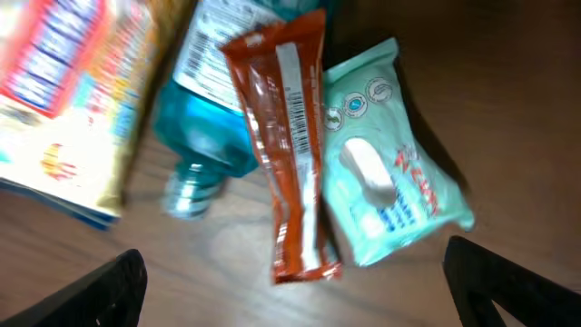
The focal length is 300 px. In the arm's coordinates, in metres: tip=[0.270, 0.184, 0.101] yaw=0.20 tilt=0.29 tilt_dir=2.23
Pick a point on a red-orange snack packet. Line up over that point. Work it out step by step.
Red-orange snack packet: pixel (273, 55)
Going straight down, the gripper lands at: (305, 202)
Offset right in the picture ~ -0.013 m
Offset up in the picture ~ 0.075 m
Picture right, in the arm's axes = (cos(yaw), sin(yaw)) = (cos(0.20), sin(0.20)) = (0.980, 0.199)
Picture up, in the arm's axes = (-sin(yaw), cos(yaw)) = (-0.199, 0.980)
Move = offset right * picture right + offset up * picture up = -0.013 * (0.980, 0.199) + 0.075 * (-0.199, 0.980) = (-0.028, 0.071) m
Goal = tip + move = (0.270, 0.184) + (-0.028, 0.071) = (0.242, 0.255) m
Distance to move = sqrt((-0.028)**2 + 0.071**2) = 0.076 m
Lined up to begin with (within 0.02 m)? 0.076 >= 0.02, so no
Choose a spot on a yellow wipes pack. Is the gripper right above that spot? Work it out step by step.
Yellow wipes pack: pixel (83, 45)
Going straight down, the gripper lands at: (305, 202)
Offset right in the picture ~ -0.125 m
Offset up in the picture ~ 0.086 m
Picture right, in the arm's axes = (cos(yaw), sin(yaw)) = (cos(0.20), sin(0.20)) = (0.980, 0.199)
Picture up, in the arm's axes = (-sin(yaw), cos(yaw)) = (-0.199, 0.980)
Move = offset right * picture right + offset up * picture up = -0.125 * (0.980, 0.199) + 0.086 * (-0.199, 0.980) = (-0.140, 0.059) m
Goal = tip + move = (0.270, 0.184) + (-0.140, 0.059) = (0.130, 0.243) m
Distance to move = sqrt((-0.140)**2 + 0.059**2) = 0.152 m
Lined up (within 0.02 m)? 0.152 >= 0.02, so no
